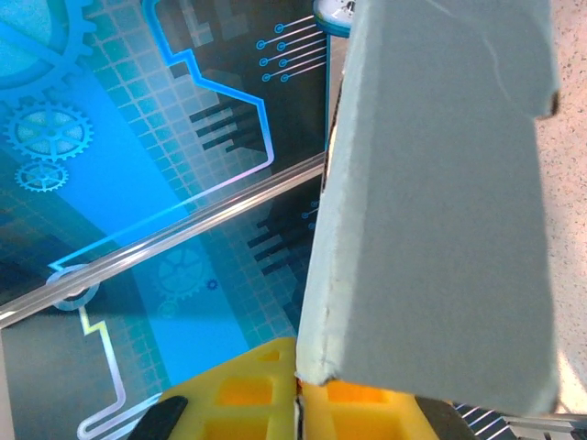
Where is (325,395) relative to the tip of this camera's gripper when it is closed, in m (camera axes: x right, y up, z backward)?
(0.004, 0.004, 0.030)

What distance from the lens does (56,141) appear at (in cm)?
60.8

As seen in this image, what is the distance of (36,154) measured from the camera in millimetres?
610

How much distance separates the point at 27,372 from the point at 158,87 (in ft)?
2.378

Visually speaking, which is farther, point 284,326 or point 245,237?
point 245,237

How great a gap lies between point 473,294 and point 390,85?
4.2 centimetres

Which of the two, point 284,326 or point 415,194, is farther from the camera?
point 284,326

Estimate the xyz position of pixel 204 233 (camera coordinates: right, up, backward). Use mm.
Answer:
(-241, -26, -966)

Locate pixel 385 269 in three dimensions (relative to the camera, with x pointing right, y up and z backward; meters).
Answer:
(0.015, -0.008, -0.061)

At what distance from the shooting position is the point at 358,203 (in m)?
0.063

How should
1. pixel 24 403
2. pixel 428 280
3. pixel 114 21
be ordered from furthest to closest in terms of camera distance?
pixel 24 403
pixel 114 21
pixel 428 280

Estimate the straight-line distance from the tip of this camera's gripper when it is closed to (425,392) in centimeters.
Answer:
4.3

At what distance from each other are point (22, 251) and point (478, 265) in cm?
93.8

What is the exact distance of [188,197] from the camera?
35.16 inches

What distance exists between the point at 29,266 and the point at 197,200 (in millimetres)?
404

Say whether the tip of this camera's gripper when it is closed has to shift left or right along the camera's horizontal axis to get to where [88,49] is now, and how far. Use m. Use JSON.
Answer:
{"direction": "left", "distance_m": 0.303}

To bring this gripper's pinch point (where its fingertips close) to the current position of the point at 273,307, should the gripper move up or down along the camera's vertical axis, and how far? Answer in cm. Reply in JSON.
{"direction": "down", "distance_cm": 16.7}

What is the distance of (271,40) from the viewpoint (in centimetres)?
64.9

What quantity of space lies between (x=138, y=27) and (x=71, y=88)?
0.142 metres

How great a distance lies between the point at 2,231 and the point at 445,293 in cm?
87.8

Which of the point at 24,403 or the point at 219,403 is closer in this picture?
the point at 219,403

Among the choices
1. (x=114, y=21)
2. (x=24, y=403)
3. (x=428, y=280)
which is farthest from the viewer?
(x=24, y=403)

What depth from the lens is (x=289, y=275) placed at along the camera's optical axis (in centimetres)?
89.6

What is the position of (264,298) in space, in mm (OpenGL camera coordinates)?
(-74, -182, -874)

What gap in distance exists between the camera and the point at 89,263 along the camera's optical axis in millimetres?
903

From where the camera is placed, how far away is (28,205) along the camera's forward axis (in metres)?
0.683

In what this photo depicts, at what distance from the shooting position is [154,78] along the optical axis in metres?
0.604
